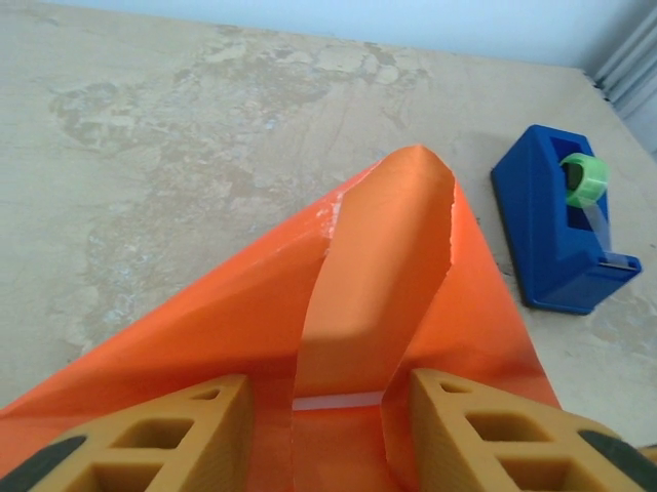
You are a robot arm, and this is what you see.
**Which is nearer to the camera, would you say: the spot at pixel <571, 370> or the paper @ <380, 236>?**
the paper @ <380, 236>

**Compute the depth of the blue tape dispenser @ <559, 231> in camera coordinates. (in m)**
0.305m

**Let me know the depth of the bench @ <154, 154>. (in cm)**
31.7cm

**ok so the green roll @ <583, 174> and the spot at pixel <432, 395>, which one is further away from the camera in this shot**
the green roll @ <583, 174>

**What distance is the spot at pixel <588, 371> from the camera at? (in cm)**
30.4cm

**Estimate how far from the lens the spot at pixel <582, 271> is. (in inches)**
11.1in

